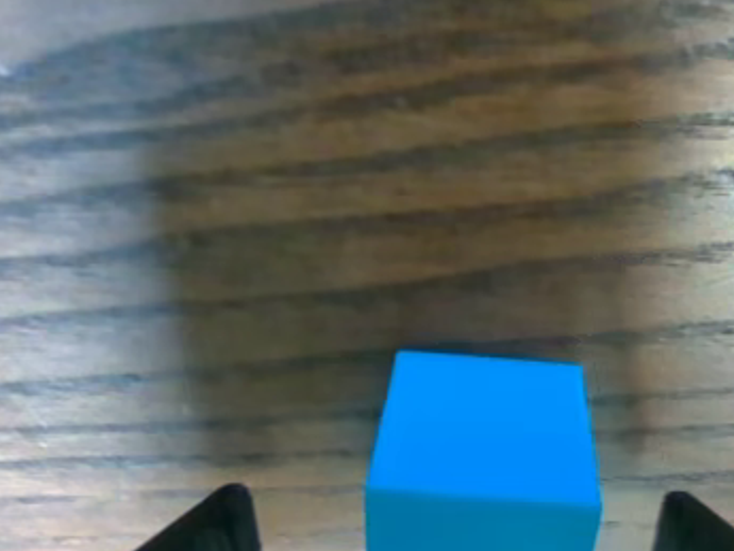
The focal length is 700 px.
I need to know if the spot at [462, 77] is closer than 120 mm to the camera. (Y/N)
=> Y.
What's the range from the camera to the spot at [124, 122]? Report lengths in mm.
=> 88
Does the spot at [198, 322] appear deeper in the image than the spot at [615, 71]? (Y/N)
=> Y.
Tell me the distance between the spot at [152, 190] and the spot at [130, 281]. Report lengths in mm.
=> 14
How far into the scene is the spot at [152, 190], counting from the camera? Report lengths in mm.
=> 91
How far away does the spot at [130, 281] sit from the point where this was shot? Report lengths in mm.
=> 98
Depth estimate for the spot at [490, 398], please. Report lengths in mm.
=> 85
